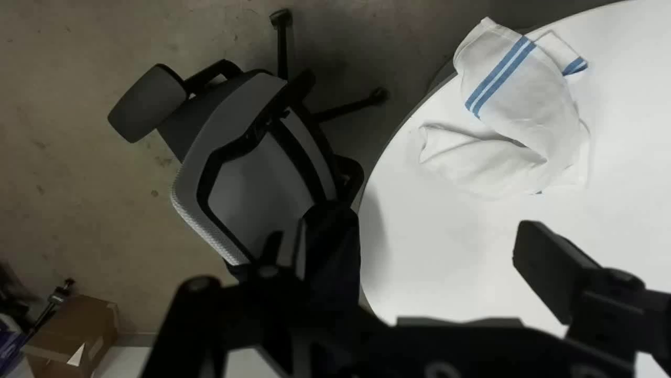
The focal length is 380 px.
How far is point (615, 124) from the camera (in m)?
0.576
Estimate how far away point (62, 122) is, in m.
1.753
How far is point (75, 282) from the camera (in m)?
2.404
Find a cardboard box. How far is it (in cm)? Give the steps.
Location: (74, 336)
Edges: (47, 320), (102, 359)
Size in pixels = √((102 - 47)² + (359 - 320)²) = 67 px
True size ≈ 41.7 cm
Distance from the camera = focal length · true size / size in pixels = 380 · 41.7 / 67 = 236.5 cm
